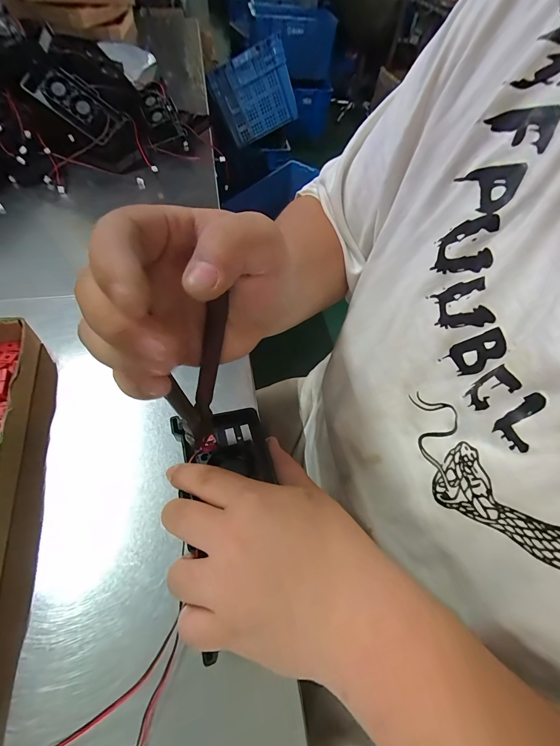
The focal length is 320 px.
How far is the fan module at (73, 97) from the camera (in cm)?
50.6
